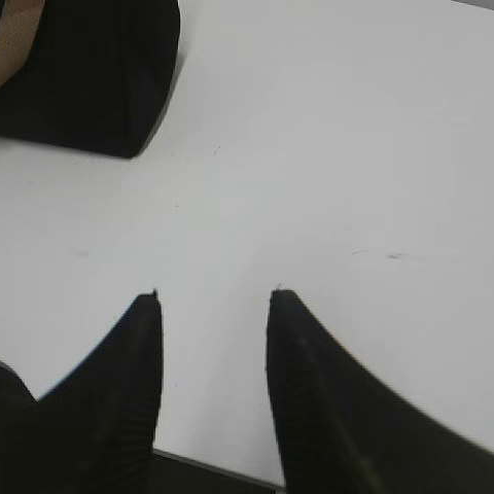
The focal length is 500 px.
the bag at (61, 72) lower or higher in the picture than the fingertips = higher
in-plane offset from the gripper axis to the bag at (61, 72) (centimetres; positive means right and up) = (-10.8, 2.4)
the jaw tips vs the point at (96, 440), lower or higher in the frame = higher
